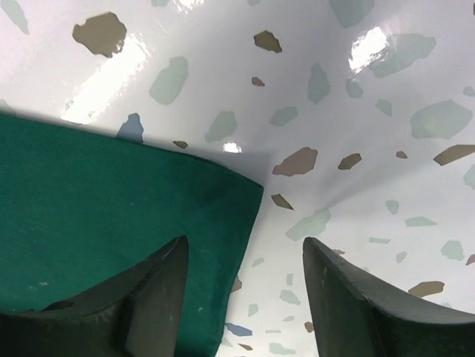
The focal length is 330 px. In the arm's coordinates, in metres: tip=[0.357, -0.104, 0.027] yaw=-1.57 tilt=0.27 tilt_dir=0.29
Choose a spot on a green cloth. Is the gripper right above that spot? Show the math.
Green cloth: pixel (75, 205)
Where the gripper would land: (248, 219)
Error right in the image ≈ -0.087 m
Error up in the image ≈ 0.006 m
Image right, in the arm's axes = (cos(yaw), sin(yaw)) = (cos(-1.57), sin(-1.57)) = (0.001, -1.000)
Image up, in the arm's axes = (-sin(yaw), cos(yaw)) = (1.000, 0.001)
Move = error right × image right + error up × image up = -0.087 × (0.001, -1.000) + 0.006 × (1.000, 0.001) = (0.006, 0.087) m
Target = tip + move = (0.357, -0.104) + (0.006, 0.087) = (0.363, -0.017) m
Distance to move = √(0.006² + 0.087²) = 0.087 m
Lined up (within 0.02 m)? 0.087 ≥ 0.02, so no
